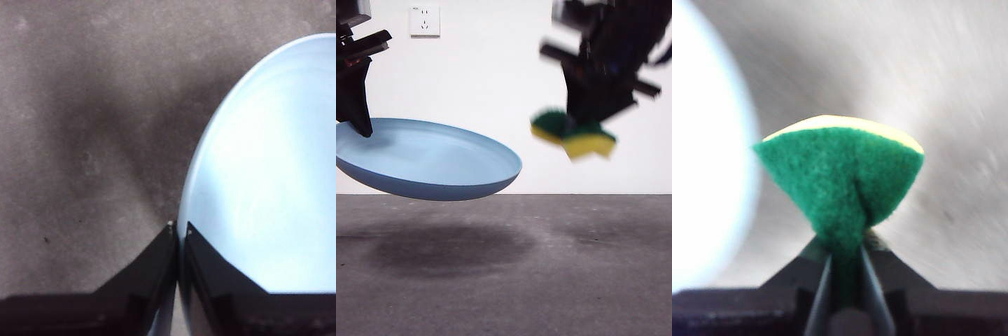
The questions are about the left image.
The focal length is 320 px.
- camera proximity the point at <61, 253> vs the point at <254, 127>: The point at <254, 127>
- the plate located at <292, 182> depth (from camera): 17.7 centimeters
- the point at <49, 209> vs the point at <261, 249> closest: The point at <261, 249>
